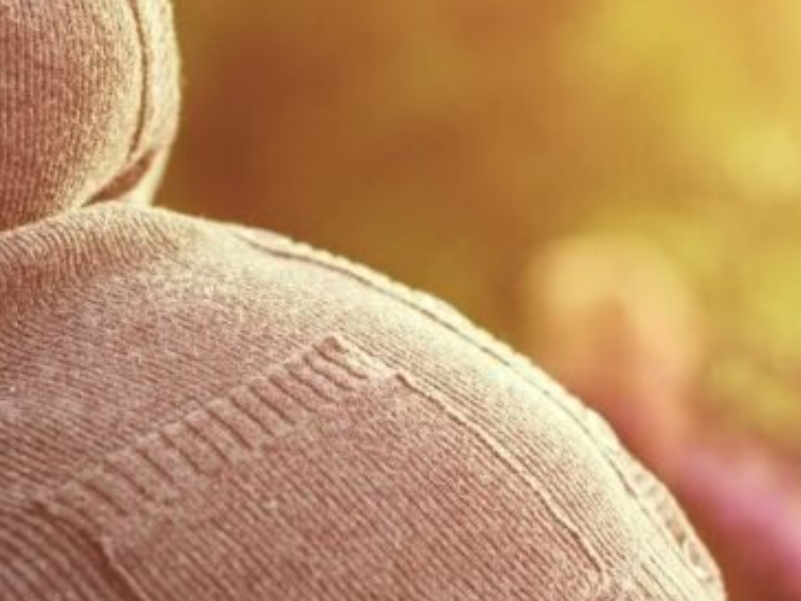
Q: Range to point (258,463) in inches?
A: 32.7
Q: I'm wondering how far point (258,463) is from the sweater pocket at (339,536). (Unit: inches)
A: 1.1
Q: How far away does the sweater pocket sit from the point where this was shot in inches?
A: 32.6
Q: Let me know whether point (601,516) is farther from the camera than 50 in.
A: nope
